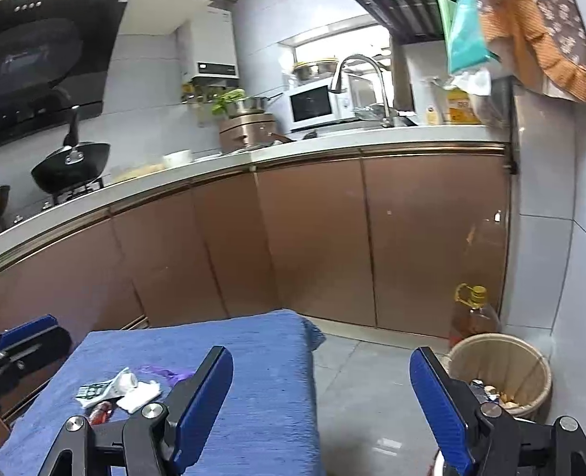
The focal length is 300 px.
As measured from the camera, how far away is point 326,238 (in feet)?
3.42

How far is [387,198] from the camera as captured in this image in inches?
34.18

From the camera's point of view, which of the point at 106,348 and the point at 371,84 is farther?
the point at 371,84

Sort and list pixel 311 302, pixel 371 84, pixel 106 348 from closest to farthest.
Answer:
pixel 106 348 < pixel 311 302 < pixel 371 84

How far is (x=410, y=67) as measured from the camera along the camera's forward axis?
1.12 meters

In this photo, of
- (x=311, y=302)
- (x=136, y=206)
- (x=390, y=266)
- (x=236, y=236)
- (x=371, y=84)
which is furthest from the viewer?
(x=371, y=84)

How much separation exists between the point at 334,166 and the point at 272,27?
1.19 meters

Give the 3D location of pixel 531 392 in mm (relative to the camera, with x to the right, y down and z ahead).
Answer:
(569, 353, 457)

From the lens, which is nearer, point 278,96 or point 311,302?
point 311,302

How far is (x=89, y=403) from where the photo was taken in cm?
33.9

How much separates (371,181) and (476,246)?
0.38 meters

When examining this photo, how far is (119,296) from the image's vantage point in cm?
70.2

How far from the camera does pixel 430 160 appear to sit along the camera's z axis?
755 mm

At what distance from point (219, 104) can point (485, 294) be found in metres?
1.47

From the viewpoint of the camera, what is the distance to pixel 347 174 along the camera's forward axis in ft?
3.02

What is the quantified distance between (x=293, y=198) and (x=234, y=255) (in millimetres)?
298

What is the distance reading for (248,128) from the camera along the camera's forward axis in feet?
4.58

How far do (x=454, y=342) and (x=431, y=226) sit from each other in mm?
359

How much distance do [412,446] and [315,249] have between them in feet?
2.44

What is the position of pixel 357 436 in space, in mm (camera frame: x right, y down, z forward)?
(176, 565, 690)

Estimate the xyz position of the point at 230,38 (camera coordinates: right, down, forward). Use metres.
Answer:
(-0.402, -1.210, 1.451)

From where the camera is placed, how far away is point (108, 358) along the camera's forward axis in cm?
50.5

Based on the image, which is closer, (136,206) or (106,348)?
(106,348)
